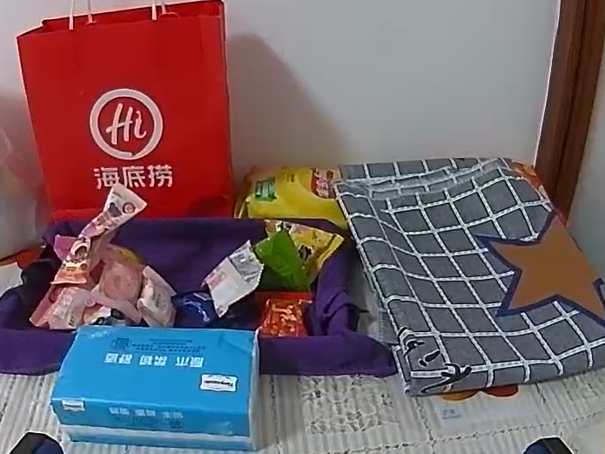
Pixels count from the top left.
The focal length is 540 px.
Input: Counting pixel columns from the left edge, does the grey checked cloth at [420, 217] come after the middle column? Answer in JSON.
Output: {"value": "yes"}
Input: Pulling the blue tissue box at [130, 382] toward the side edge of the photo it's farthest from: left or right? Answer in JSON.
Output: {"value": "right"}
